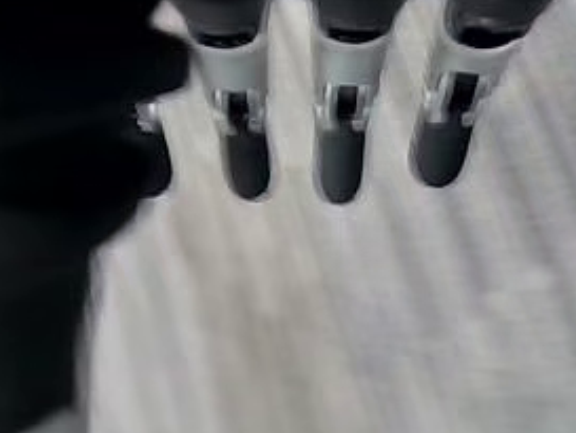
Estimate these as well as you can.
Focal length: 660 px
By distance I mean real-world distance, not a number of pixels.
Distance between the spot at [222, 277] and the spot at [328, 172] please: 0.814 metres
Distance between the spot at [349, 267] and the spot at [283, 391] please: 0.204 metres
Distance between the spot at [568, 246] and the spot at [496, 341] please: 0.118 metres
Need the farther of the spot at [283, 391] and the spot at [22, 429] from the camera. The spot at [283, 391]
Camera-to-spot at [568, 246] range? 0.638 metres
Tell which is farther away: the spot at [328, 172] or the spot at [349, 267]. The spot at [349, 267]
